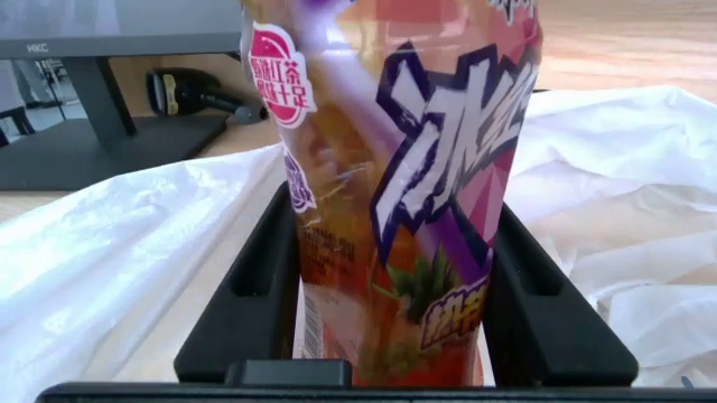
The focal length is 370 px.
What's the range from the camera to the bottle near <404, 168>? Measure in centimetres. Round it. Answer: 7 centimetres
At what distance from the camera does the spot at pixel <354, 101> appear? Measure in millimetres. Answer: 60 millimetres
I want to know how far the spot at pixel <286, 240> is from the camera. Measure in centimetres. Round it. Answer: 10 centimetres
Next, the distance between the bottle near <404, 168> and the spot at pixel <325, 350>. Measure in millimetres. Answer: 59 millimetres
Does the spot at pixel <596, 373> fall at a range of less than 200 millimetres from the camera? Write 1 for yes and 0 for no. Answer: 1
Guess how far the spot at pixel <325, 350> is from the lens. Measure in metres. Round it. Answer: 0.10 metres
